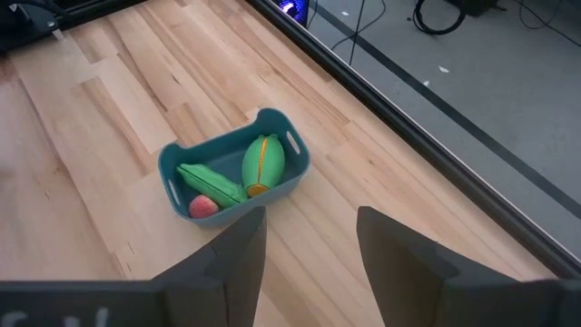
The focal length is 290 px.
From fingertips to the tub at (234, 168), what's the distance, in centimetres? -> Roughly 28.5 cm.
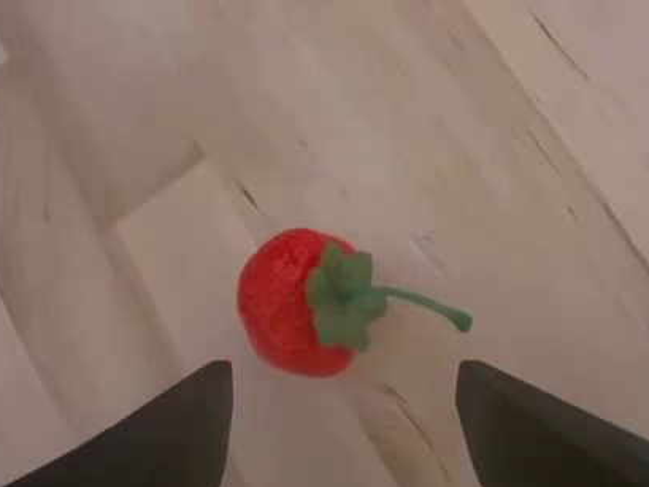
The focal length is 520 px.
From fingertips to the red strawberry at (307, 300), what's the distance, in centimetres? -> Roughly 2.2 cm.
